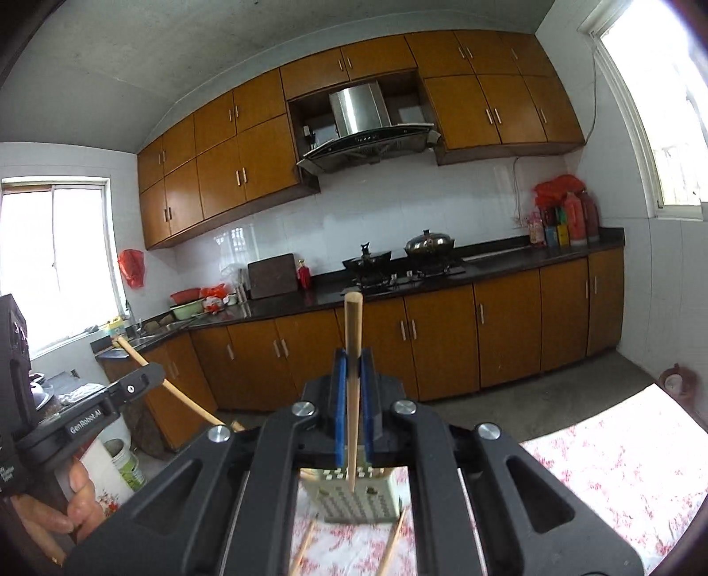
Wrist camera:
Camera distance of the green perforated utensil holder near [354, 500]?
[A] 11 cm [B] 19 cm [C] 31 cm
C
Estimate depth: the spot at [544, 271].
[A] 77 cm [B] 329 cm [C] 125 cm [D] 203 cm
C
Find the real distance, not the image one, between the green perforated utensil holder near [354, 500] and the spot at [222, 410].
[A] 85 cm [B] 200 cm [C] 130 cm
B
